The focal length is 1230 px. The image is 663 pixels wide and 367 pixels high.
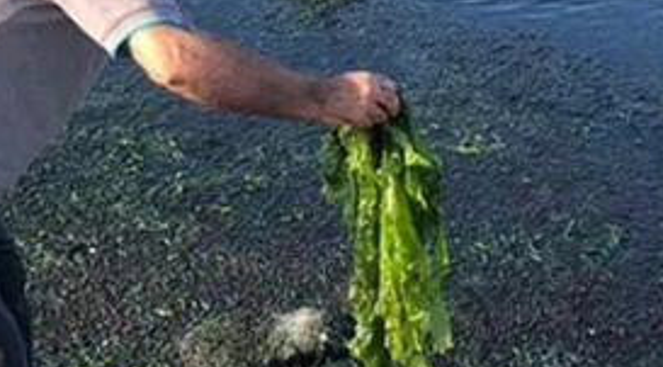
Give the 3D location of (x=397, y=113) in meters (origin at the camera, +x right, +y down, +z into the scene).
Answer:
(0.23, -0.25, 4.32)

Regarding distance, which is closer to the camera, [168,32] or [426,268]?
[168,32]

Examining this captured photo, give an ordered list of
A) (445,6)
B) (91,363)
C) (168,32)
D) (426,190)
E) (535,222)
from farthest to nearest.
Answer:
(445,6)
(535,222)
(91,363)
(426,190)
(168,32)

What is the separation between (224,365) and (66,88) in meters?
3.44

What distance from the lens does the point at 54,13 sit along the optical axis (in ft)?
12.9

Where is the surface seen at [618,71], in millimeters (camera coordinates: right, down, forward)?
(2701, -1052, 11432)

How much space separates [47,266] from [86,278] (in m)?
0.33

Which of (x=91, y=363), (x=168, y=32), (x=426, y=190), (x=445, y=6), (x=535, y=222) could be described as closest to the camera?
(x=168, y=32)

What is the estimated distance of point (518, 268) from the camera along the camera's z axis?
842 cm

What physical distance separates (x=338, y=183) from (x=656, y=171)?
201 inches

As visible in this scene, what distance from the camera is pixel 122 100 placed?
1078cm

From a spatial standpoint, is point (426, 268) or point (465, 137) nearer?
point (426, 268)

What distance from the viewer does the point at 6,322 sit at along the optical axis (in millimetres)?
4365

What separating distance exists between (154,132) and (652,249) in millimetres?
4182

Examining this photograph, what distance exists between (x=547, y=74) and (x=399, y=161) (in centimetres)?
693

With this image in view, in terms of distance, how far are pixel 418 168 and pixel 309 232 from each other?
4.10 m

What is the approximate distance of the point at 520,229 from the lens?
8.84 metres

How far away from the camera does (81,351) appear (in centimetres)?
749

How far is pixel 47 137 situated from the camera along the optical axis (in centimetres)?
427

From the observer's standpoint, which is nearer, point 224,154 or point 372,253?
point 372,253

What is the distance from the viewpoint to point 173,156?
32.5 ft

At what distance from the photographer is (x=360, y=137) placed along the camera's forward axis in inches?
188

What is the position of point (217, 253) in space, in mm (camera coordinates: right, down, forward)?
(-788, 486, 8595)
